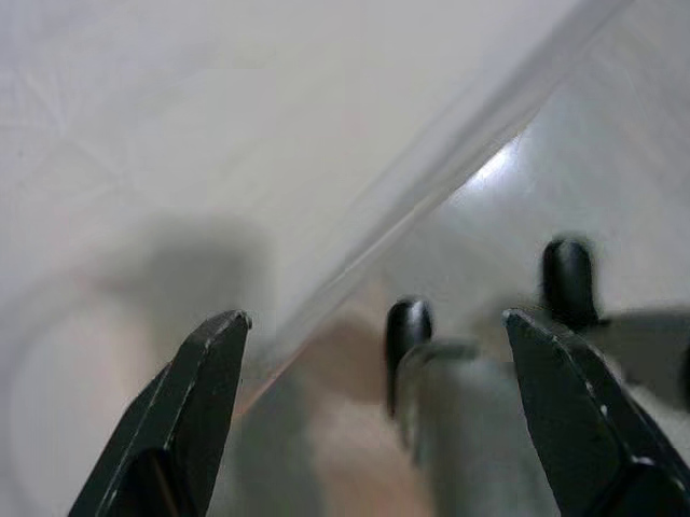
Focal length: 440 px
Measured from the camera, the spot at pixel (477, 127) is 22.5 centimetres away.
The direct distance between the spot at pixel (447, 122) and the spot at pixel (495, 50) works out to 4.0 centimetres.
Measured in 3D, the distance from the spot at pixel (497, 50) to the spot at pixel (107, 229) is 21.0 centimetres.
The camera sees the spot at pixel (447, 122) at a depth of 21.9 centimetres.
Seen from the camera, the spot at pixel (107, 229) lies at a depth of 21.5 centimetres.
The distance between the lens and the spot at pixel (631, 288) is 65.9 centimetres.
From the spot at pixel (41, 220) to the spot at pixel (631, 288) it is 73.0 centimetres.
